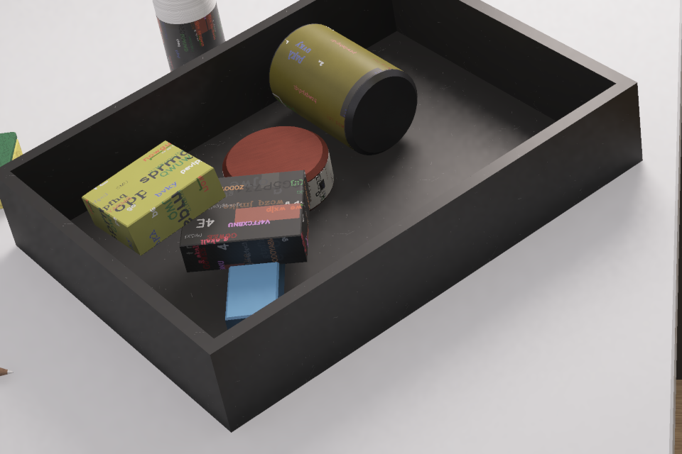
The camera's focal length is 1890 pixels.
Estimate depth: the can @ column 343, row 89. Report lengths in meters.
1.48 m or so.

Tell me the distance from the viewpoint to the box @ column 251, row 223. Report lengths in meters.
About 1.40 m.

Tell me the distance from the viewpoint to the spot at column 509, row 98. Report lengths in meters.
It's roughly 1.55 m from the lens.

